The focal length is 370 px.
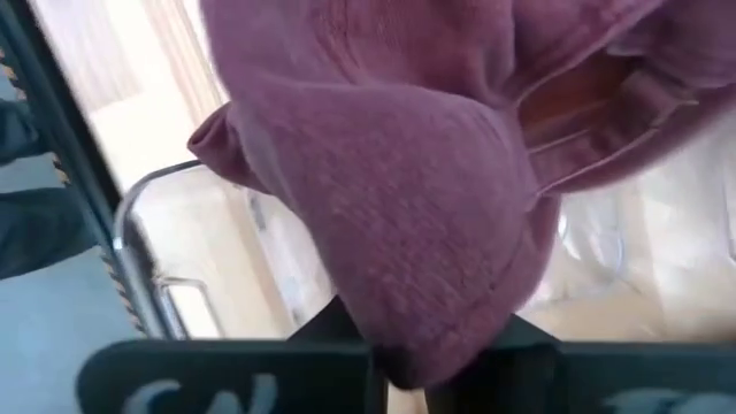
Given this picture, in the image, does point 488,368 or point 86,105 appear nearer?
point 488,368

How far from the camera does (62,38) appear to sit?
0.781ft

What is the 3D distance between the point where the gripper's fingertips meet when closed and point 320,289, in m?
0.16

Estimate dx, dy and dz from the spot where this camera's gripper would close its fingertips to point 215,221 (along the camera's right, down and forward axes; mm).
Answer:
(-114, -9, 145)

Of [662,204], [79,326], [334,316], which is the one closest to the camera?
[334,316]

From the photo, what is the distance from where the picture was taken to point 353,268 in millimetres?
66

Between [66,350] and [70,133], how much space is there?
115.9cm

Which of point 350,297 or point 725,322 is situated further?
point 725,322

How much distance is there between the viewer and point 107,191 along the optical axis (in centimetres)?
25.3

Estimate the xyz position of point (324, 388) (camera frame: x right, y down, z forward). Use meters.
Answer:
(-0.004, 0.018, 0.036)

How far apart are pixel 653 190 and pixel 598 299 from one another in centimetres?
7.8

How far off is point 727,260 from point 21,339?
1.53 m

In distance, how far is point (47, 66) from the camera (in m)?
0.24

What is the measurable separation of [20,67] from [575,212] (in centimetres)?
37.1

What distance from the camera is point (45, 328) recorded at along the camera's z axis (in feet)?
3.47

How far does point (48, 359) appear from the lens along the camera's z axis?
107.5cm

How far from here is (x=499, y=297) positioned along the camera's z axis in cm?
6.7

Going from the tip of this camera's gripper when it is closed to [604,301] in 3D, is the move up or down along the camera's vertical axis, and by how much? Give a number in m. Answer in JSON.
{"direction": "down", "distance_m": 0.045}

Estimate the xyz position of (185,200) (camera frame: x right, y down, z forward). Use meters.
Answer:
(-0.124, -0.004, 0.253)

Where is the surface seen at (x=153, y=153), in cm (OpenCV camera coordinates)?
(-14.4, -3.6, 24.8)

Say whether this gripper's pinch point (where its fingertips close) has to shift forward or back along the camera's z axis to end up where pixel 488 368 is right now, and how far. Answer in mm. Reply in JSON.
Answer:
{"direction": "back", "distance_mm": 54}

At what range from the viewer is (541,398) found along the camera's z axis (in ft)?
0.14

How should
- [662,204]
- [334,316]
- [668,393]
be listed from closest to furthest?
[668,393] < [334,316] < [662,204]

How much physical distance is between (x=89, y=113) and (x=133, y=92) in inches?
1.44

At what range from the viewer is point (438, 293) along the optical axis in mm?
65

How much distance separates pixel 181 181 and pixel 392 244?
8.96 inches

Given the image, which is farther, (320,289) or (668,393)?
(320,289)
